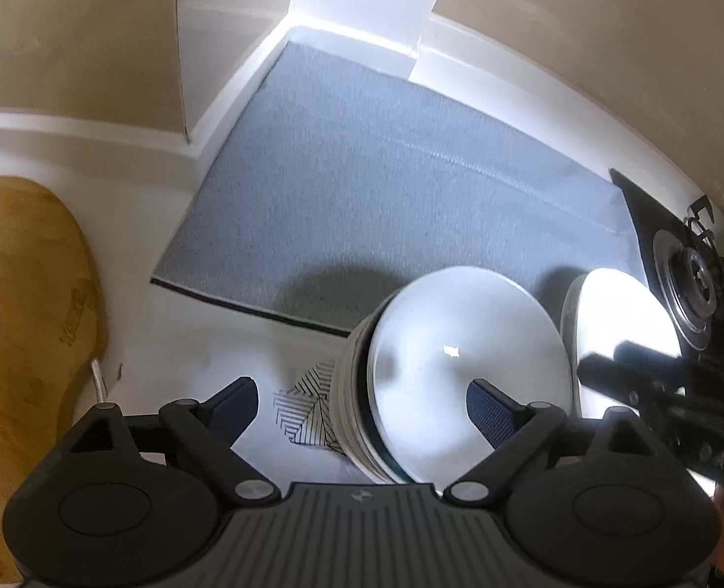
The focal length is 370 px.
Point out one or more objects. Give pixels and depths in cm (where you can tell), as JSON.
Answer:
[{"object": "grey mat", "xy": [374, 176], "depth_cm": 30.2}, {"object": "black stove", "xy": [690, 280]}, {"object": "wooden board", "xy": [24, 320]}, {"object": "white counter", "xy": [187, 339], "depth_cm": 21.6}, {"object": "bowls", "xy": [453, 374], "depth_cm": 18.0}, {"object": "plate", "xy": [621, 310], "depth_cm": 29.1}]

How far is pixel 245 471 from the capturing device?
65mm

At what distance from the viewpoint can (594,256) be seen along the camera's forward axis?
0.340 meters

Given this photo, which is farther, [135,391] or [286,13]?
[286,13]

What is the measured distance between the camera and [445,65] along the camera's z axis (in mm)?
408

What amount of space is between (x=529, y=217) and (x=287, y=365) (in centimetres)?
27.0

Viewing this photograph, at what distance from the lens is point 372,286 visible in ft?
0.861

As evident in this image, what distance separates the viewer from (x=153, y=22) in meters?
0.129

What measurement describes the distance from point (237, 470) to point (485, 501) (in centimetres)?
4.9

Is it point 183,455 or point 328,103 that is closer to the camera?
point 183,455

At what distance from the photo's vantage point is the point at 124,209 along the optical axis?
9.22 inches

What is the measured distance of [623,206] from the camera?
0.388 meters

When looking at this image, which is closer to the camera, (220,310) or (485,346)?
(485,346)

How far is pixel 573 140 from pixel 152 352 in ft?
1.838

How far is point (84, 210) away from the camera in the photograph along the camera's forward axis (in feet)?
0.736

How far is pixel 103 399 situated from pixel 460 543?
23.0 centimetres

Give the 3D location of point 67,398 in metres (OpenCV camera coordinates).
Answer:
(-0.192, 0.067, 0.169)

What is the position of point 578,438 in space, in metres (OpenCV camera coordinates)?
(0.059, 0.040, 0.081)
